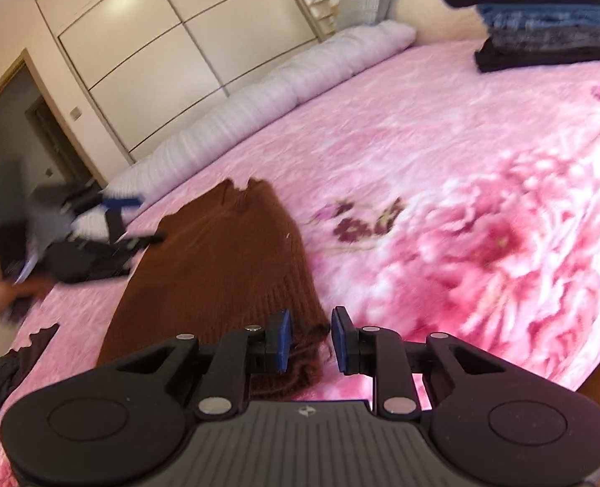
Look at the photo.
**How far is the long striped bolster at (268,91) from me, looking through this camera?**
Its depth is about 983 mm.

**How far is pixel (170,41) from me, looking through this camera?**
Its depth is about 1851 mm.

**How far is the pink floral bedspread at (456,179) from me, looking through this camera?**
Its depth is about 243 mm.

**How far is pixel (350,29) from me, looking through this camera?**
Its depth is about 1051 mm.

